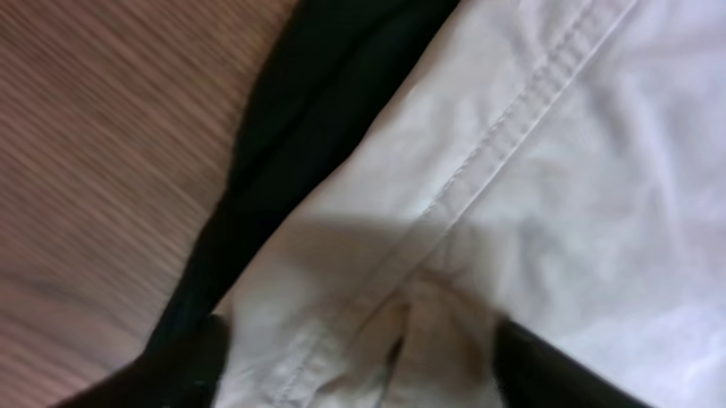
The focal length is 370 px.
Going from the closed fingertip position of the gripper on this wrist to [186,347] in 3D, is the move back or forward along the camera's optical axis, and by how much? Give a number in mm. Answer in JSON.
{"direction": "back", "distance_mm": 20}

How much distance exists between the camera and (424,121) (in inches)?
3.75

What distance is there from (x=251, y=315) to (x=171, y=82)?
0.273 ft

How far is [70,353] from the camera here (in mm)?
137

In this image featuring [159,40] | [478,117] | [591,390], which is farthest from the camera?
[159,40]

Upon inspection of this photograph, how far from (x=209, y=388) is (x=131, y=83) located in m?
0.10

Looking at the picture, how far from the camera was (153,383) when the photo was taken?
64 mm

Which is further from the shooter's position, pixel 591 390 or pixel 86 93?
pixel 86 93

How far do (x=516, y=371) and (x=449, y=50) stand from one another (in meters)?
0.08

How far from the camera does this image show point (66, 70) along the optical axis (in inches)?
4.70

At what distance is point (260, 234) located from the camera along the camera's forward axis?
0.11m

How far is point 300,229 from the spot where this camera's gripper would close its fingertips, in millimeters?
32

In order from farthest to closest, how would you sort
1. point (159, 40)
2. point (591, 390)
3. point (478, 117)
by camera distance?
1. point (159, 40)
2. point (478, 117)
3. point (591, 390)

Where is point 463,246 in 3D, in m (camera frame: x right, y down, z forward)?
(0.026, 0.011, 0.098)

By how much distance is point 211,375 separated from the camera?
0.09 metres

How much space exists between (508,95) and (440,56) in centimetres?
2.1

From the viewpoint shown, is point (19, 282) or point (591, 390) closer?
point (591, 390)

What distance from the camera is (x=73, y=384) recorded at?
139mm

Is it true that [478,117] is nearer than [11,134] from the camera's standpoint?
Yes

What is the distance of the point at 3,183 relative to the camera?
0.407 ft

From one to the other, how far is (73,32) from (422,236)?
12.8cm

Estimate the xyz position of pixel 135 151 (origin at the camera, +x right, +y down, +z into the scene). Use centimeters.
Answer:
(-7.9, -1.9, 12.6)

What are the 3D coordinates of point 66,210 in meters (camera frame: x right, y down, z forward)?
(-0.104, 0.002, 0.127)

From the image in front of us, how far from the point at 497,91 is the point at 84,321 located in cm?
16.1

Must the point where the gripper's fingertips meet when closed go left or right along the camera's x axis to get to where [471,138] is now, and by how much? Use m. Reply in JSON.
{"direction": "right", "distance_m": 0.028}

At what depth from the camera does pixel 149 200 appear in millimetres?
129

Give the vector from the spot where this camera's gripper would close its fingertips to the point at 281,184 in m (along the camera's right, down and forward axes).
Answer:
(-0.023, -0.040, 0.013)
